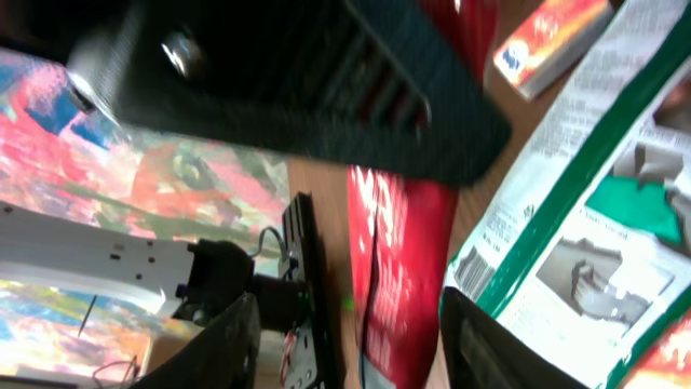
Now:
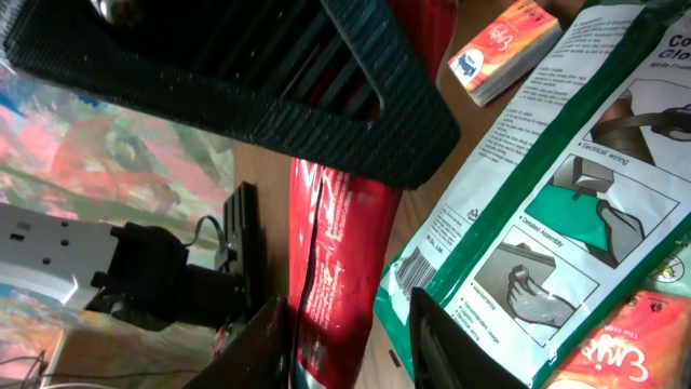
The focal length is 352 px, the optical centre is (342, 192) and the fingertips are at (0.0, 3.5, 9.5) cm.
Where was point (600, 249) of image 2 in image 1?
[672, 239]
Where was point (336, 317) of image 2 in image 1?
[402, 317]
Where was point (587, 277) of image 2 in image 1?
[660, 269]
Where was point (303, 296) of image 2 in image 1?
[369, 299]
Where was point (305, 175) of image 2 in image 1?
[360, 183]
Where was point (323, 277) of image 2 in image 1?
[387, 278]
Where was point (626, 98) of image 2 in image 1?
[689, 77]
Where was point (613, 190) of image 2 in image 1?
[684, 176]
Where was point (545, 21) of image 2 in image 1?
[594, 2]
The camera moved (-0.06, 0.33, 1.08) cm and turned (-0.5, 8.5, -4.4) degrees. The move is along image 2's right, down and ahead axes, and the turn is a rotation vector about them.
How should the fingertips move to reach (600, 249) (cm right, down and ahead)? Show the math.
Match in image 1: (672, 239)
Lens distortion: small
Without the rotation = (672, 239) rotated by (0.5, -8.5, 4.4) degrees = (581, 251)
Disparity in x = 581 − 600 = -19 px
Pixels from centre = 581 − 342 = 239 px
Depth = (focal length × move right − pixels from centre × move ahead) ÷ disparity = (352 × (-0.06) − 239 × 1.08) ÷ (-19) = (-21.12 − 258.12) ÷ (-19) = -279.24 ÷ (-19) = 14.7 cm
Right of the camera = (x − centre x) × depth ÷ focal length = (600 − 342) × 14.7 ÷ 352 = 10.8 cm
Down from the camera = (y − centre y) × depth ÷ focal length = (249 − 192) × 14.7 ÷ 352 = 2.4 cm
From the fingertips = (right, down, depth) − fingertips = (10.8, 2.4, 14.7) − (0.0, 3.5, 9.5) = (10.8, -1.1, 5.2) cm
Between the fingers? no
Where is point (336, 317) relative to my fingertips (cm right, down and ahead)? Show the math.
Match in image 1: (402, 317)
Lens distortion: small
Without the rotation = (402, 317) rotated by (0.5, -8.5, 4.4) degrees = (340, 314)
Disparity in x = 340 − 336 = 4 px, too small to triangulate
Estimated depth ≈ 7.5 cm
Right of the camera = (x − centre x) × depth ÷ focal length = (336 − 342) × 7.5 ÷ 352 = -0.1 cm
Down from the camera = (y − centre y) × depth ÷ focal length = (317 − 192) × 7.5 ÷ 352 = 2.7 cm
From the fingertips = (right, down, depth) − fingertips = (-0.1, 2.7, 7.5) − (0.0, 3.5, 9.5) = (-0.1, -0.8, -2.0) cm
Between the fingers? maybe
